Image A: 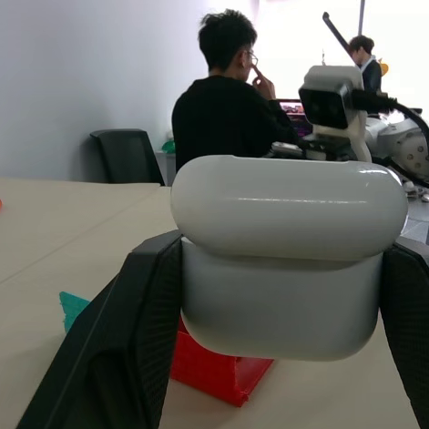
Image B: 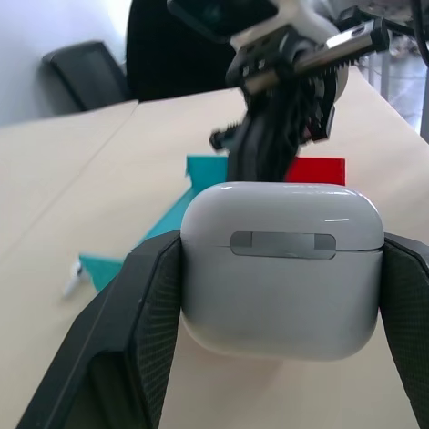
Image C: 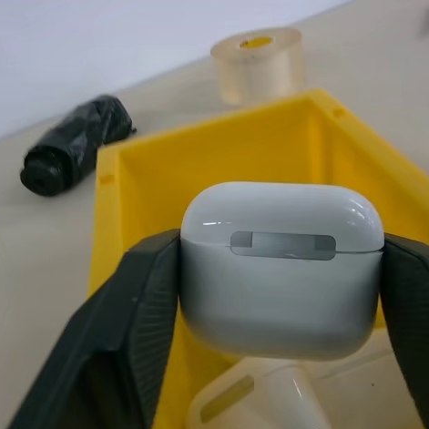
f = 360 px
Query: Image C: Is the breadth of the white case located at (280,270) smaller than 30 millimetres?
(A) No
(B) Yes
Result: (A)
